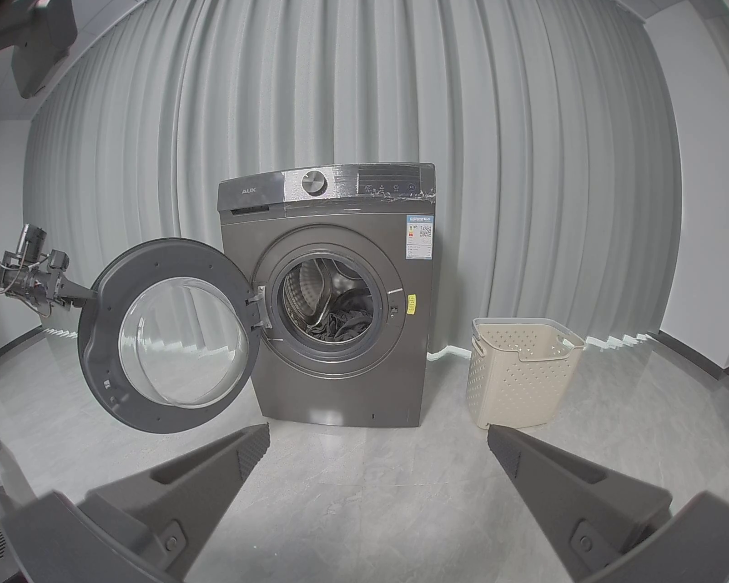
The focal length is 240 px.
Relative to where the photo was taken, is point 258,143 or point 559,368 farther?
point 258,143

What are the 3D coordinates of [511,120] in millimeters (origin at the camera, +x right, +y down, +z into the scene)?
(709, -854, 893)

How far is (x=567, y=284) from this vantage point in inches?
43.05

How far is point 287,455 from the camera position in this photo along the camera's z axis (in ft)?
2.147

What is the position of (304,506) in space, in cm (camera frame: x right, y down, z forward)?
(-17.0, 58.1, 48.3)

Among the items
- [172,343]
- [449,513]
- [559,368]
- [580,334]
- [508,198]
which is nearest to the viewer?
[449,513]

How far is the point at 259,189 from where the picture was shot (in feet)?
1.879

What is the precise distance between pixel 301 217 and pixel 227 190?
9.41 inches

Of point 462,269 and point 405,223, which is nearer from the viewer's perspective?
point 405,223

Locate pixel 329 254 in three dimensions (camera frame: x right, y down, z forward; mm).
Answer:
(-91, -97, 611)

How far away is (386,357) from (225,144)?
51.87 inches

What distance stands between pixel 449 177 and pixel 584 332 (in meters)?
1.304

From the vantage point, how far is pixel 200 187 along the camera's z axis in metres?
1.078

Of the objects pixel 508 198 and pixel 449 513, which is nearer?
pixel 449 513

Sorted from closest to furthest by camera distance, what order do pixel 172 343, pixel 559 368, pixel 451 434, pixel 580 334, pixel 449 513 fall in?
pixel 449 513 → pixel 559 368 → pixel 451 434 → pixel 580 334 → pixel 172 343

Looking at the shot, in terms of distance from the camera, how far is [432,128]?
956 mm

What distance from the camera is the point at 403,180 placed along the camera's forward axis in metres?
0.539

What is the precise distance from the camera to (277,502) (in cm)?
48.8

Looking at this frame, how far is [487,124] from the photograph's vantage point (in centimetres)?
91.6

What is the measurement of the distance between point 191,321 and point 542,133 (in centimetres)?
220.3

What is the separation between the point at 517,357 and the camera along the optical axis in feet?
2.019

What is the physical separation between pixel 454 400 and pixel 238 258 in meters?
0.960

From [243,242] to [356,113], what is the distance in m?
0.789
